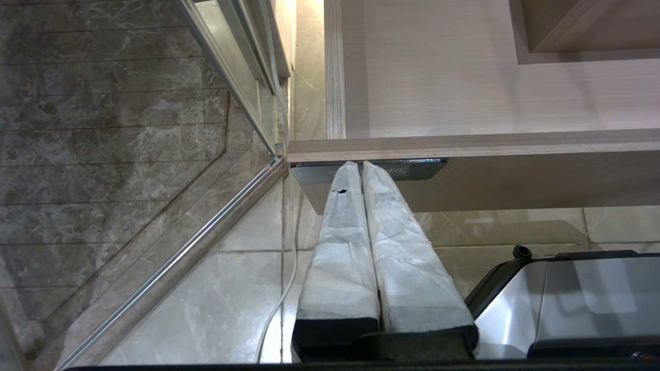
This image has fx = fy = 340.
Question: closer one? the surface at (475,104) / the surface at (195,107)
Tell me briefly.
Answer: Should be the surface at (475,104).

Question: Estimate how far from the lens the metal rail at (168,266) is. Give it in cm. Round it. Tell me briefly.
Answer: About 60 cm.

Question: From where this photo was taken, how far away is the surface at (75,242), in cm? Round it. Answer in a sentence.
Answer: That's 63 cm.

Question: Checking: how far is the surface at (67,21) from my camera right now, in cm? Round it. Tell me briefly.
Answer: Roughly 76 cm from the viewpoint.

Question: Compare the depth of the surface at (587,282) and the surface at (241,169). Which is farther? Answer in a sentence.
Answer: The surface at (241,169) is deeper.

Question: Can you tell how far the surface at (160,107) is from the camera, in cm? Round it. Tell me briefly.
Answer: Roughly 70 cm.

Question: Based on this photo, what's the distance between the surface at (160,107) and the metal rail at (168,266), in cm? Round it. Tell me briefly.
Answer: Best guess: 33 cm.

